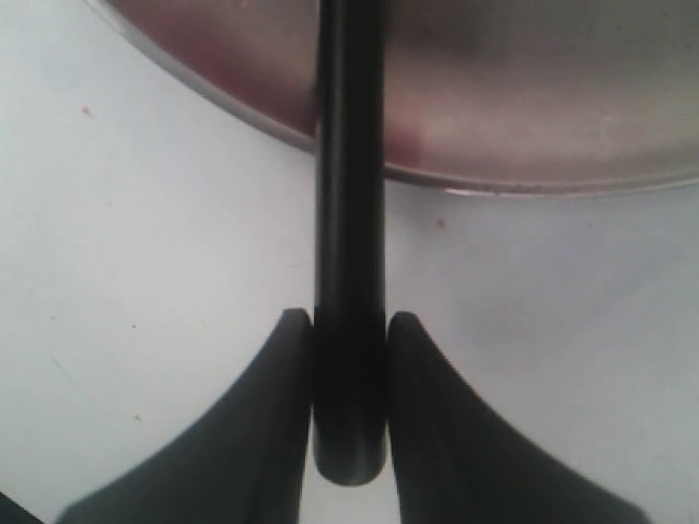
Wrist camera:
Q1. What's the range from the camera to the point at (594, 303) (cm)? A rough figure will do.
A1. ~15 cm

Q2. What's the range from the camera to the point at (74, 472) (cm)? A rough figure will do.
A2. ~20 cm

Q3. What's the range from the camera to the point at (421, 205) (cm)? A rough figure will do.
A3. ~15 cm

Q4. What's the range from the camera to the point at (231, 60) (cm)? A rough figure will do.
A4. ~12 cm

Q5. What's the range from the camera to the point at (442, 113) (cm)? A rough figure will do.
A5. ~12 cm

